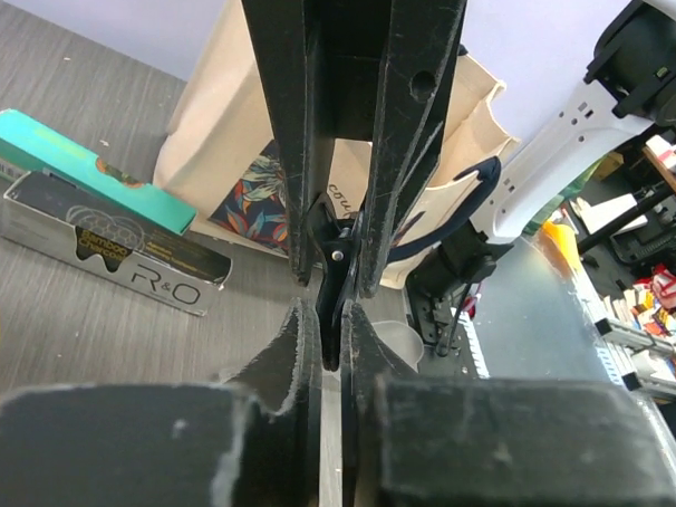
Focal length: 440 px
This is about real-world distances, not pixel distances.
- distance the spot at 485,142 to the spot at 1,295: 45.9 cm.
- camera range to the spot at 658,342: 95.8 cm.
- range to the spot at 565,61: 71.6 cm.
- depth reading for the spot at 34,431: 3.1 cm.
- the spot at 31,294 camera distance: 35.6 cm.
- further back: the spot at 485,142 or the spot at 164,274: The spot at 485,142.
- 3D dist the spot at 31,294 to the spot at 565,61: 80.2 cm.
